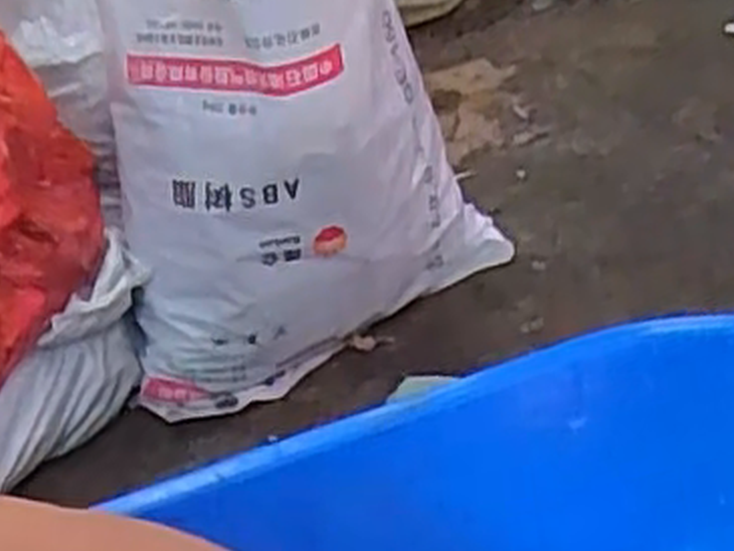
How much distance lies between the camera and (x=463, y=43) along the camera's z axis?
6.830 ft

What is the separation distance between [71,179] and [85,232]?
7.2cm

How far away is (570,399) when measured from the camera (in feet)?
1.406

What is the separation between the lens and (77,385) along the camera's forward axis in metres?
1.240

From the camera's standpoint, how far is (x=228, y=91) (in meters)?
1.105

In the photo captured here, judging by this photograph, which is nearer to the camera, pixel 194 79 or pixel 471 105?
pixel 194 79

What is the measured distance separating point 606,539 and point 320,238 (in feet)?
2.582

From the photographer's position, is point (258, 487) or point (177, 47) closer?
point (258, 487)

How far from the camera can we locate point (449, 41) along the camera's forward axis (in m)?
2.082

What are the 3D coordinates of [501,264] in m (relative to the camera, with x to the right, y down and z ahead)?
(0.171, -0.014, 1.490)

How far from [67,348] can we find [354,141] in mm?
375

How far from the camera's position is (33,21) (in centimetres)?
129.9

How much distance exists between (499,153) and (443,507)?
1355 millimetres

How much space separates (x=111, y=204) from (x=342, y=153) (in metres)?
0.288

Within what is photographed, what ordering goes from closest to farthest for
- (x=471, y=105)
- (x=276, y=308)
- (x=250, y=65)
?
(x=250, y=65) → (x=276, y=308) → (x=471, y=105)

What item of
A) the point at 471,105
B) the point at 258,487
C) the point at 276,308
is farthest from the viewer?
the point at 471,105

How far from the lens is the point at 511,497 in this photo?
43.1cm

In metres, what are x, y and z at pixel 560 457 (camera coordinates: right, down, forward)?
(0.071, 0.067, 0.432)

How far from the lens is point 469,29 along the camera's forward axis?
6.916 ft

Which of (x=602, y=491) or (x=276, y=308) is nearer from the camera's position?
(x=602, y=491)

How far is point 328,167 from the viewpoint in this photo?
1.154m

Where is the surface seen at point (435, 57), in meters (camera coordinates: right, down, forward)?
(0.118, -0.384, 2.031)

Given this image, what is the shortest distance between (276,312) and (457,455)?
81.6 centimetres
